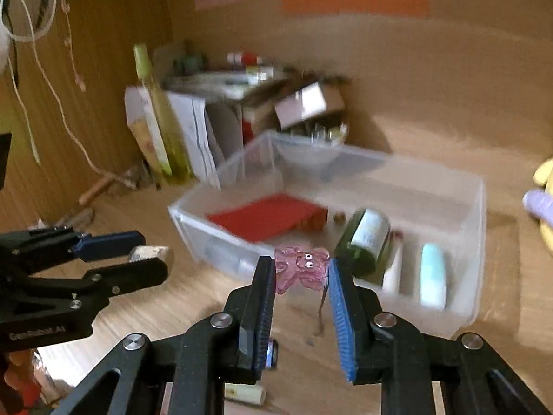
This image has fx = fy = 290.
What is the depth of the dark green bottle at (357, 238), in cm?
25.6
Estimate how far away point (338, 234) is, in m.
0.307
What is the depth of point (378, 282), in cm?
23.4
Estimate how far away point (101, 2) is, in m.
0.313
